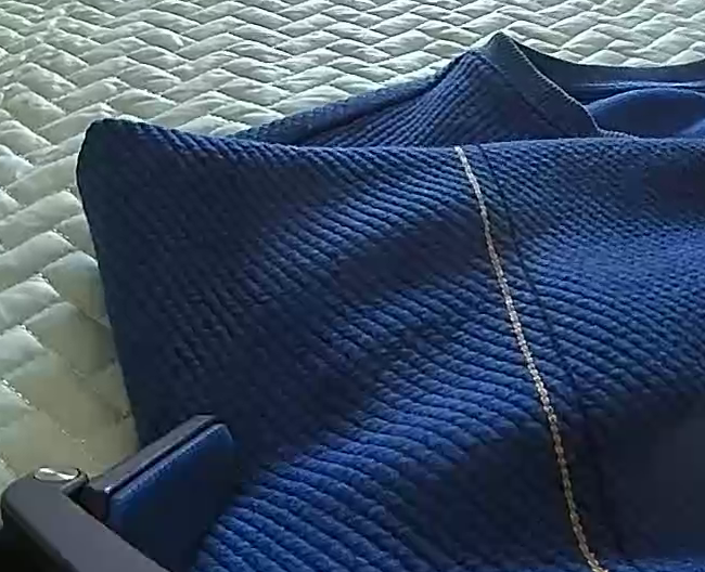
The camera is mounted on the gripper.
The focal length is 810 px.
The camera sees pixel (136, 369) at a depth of 16cm.
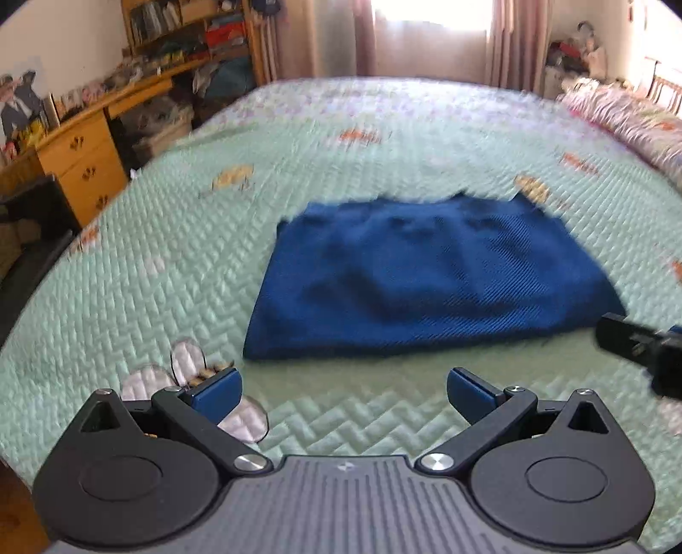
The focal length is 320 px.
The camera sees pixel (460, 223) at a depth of 40cm.
